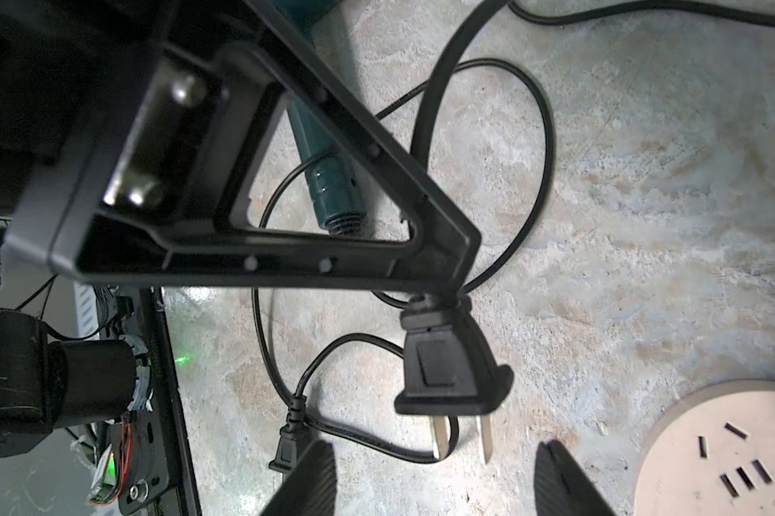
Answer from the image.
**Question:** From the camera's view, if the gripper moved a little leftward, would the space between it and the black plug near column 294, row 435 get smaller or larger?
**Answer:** smaller

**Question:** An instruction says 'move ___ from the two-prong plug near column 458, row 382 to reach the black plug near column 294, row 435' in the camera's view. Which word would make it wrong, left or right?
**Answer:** right

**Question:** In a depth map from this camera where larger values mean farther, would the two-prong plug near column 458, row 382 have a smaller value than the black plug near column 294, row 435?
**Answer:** yes

